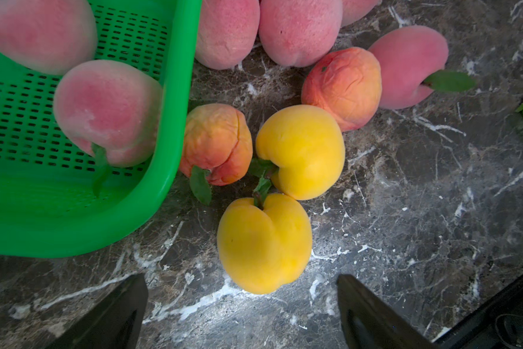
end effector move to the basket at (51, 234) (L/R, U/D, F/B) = 0.102 m left; 0.012 m up; 0.018 m forward.
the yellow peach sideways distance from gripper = 0.017 m right.
